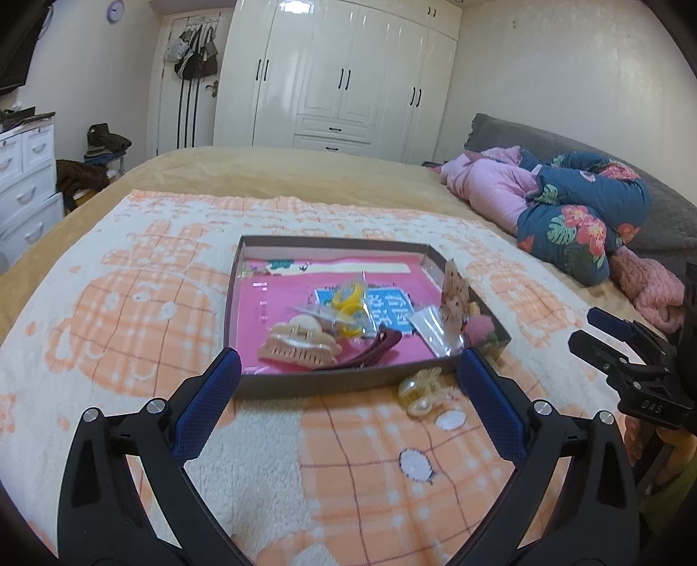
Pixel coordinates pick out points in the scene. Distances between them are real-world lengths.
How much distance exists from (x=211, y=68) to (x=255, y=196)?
274.3 centimetres

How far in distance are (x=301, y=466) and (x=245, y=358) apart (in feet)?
0.379

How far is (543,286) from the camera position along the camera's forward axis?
18.92 inches

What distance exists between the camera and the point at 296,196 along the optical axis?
2.144ft

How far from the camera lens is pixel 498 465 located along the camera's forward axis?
16.1 cm

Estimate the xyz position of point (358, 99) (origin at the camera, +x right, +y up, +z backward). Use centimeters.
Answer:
(10.2, 176.3, -223.9)

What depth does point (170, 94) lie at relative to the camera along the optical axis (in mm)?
1991

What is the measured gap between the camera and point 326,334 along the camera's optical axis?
0.236 m

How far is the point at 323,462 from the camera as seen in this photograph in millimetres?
160

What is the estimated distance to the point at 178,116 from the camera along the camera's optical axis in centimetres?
217.8

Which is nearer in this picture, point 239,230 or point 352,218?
point 239,230

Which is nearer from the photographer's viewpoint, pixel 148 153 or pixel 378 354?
pixel 378 354

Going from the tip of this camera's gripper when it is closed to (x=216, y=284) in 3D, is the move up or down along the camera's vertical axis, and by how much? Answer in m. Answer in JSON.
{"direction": "up", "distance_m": 0.027}

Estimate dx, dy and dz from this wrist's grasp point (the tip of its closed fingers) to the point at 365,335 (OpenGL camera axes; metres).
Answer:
(0.019, -0.028, -0.154)

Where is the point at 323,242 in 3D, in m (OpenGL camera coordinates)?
(-0.036, 0.051, -0.388)

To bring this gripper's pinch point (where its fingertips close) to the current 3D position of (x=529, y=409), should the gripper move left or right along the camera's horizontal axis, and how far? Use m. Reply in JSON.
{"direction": "right", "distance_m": 0.055}

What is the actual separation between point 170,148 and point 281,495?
3434mm

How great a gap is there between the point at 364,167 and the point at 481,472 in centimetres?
130.5

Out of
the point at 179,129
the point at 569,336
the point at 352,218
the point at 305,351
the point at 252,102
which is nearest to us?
the point at 305,351

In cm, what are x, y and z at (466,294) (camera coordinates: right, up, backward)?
(15.4, -2.2, -32.5)

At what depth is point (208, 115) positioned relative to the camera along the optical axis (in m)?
2.284

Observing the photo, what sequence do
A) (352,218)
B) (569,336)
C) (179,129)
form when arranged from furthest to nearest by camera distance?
(179,129) → (352,218) → (569,336)

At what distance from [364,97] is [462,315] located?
268.5 centimetres

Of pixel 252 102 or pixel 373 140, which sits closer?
pixel 252 102

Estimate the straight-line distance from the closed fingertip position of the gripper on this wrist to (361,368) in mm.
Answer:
84

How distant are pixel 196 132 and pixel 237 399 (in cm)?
321.5

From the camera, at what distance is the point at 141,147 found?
211.8 cm
